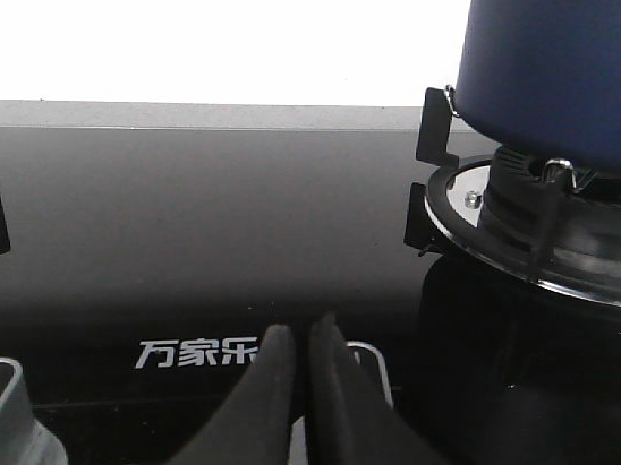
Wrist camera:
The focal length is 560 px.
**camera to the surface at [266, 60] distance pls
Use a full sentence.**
The z-distance from the camera to the surface at [266, 60] is 524 mm.

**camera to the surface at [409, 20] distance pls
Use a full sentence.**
The z-distance from the camera to the surface at [409, 20] is 522 mm.

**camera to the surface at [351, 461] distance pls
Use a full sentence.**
The z-distance from the camera to the surface at [351, 461] is 65 mm.

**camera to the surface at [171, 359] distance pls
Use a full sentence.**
The z-distance from the camera to the surface at [171, 359] is 220 mm.

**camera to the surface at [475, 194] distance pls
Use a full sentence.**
The z-distance from the camera to the surface at [475, 194] is 335 mm.

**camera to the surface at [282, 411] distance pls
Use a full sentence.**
The z-distance from the camera to the surface at [282, 411] is 78 mm.

